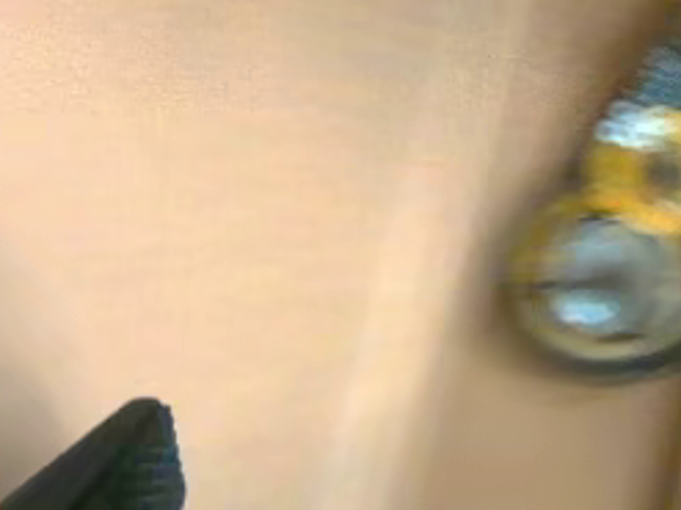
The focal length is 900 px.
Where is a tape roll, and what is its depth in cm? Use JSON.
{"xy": [668, 164], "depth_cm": 20.2}
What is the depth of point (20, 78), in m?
0.16
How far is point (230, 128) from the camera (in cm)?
13.9
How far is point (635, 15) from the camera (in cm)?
21.4
